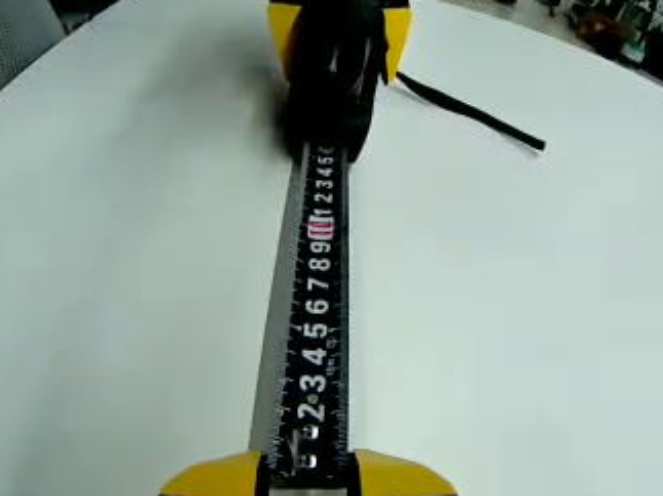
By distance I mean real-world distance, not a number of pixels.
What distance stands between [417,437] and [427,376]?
2.6cm

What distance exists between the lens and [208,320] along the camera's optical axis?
16.0cm

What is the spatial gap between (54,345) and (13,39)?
32.1 centimetres

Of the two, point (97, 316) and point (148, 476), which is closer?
point (148, 476)

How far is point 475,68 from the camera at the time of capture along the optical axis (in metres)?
0.376

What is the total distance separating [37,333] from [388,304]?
0.144 m

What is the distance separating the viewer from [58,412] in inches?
4.82

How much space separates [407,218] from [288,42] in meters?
0.120

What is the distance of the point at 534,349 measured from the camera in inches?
6.87

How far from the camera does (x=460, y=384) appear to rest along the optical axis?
0.159m

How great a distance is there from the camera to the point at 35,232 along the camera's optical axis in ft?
0.560

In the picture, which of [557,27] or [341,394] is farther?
[557,27]

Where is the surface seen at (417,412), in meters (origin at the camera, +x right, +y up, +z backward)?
(0.032, -0.060, -0.149)

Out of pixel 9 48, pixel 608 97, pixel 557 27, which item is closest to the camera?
pixel 9 48

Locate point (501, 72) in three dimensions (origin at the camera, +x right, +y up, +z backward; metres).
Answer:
(0.171, 0.174, -0.385)

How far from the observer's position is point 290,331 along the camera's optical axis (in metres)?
0.149

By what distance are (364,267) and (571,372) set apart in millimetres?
107

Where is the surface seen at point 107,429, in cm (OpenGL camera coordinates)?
(-7.5, -6.2, -12.4)

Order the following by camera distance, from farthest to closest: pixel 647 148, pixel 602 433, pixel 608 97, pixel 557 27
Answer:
pixel 557 27 → pixel 608 97 → pixel 647 148 → pixel 602 433

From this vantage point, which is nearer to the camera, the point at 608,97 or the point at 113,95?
the point at 113,95

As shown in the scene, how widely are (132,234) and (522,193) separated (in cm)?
22.0

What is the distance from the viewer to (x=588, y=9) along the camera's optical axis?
3509 mm

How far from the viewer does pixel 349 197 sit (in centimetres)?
21.9
